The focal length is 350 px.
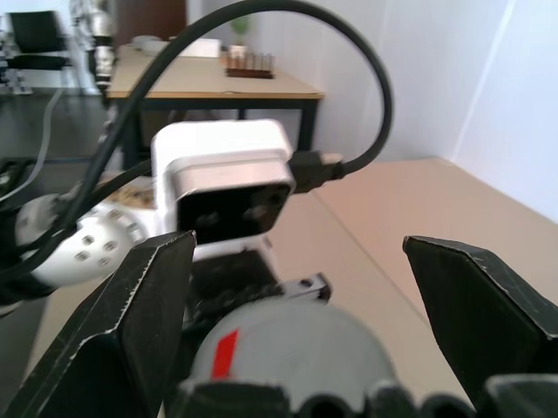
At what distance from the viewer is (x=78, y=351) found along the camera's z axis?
0.055 meters

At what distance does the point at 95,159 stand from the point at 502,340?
135 millimetres

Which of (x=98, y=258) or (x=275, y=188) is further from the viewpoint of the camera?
(x=98, y=258)

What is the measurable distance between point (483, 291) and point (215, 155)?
0.281 ft

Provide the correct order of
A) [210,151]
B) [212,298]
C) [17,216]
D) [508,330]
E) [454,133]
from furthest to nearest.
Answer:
[454,133] → [17,216] → [212,298] → [210,151] → [508,330]

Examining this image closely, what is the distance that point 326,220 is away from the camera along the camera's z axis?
550mm

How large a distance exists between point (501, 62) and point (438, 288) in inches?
29.74

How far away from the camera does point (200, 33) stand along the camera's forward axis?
132 mm

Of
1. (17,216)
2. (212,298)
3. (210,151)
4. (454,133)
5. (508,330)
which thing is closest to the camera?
(508,330)

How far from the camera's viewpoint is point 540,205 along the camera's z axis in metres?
0.609

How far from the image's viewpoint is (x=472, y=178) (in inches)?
31.14

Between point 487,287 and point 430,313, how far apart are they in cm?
2.6

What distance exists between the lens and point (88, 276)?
0.212 metres

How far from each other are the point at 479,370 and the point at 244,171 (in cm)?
8.5

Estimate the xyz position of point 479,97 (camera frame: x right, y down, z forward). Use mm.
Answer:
(422, -233, 702)

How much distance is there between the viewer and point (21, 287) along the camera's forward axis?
209mm

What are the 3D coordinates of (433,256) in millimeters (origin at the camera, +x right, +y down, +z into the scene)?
(41, 12, 88)

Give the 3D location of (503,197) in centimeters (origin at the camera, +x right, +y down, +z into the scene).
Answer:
(48.7, -2.9, 72.5)

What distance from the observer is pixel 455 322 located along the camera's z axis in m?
0.079

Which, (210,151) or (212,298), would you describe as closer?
(210,151)

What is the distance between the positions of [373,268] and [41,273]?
37.6 centimetres

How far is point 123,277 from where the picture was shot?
68 millimetres

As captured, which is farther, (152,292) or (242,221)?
(242,221)
